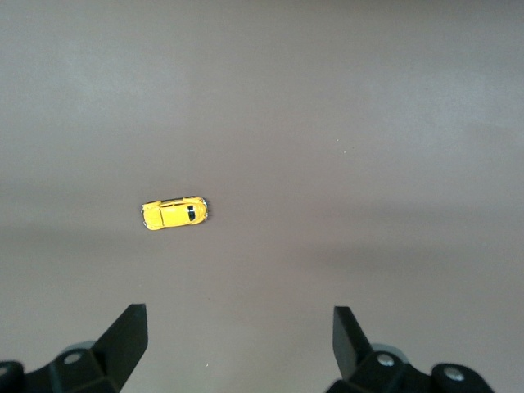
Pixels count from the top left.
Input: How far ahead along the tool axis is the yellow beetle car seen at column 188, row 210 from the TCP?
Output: about 14.0 in
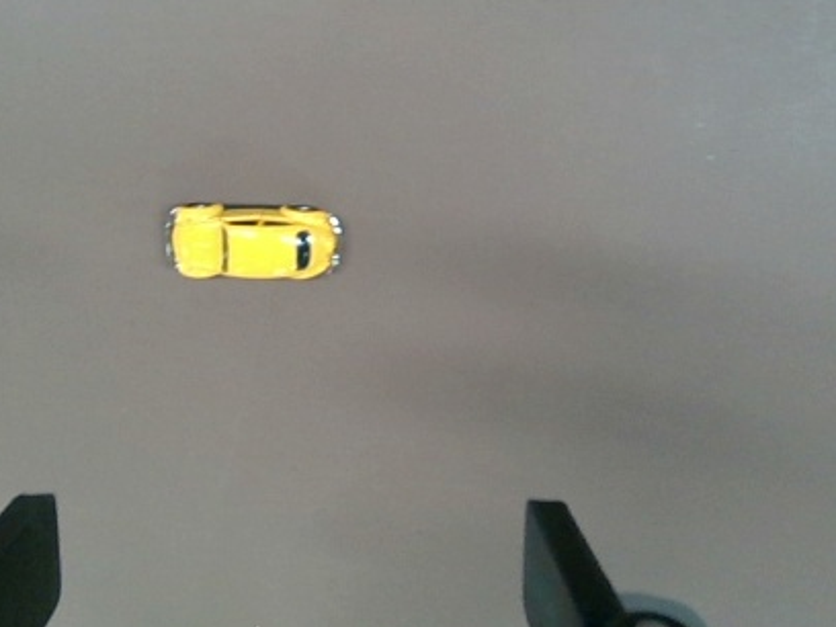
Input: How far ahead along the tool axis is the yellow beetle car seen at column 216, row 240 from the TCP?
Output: about 13.5 in
